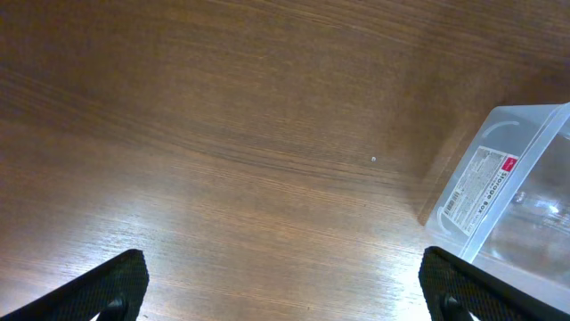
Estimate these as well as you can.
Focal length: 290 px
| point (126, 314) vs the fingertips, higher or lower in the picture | lower |
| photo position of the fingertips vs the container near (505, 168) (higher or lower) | lower |
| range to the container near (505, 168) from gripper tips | 25 centimetres |
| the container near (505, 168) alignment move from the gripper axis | 20 centimetres right / 5 centimetres down |
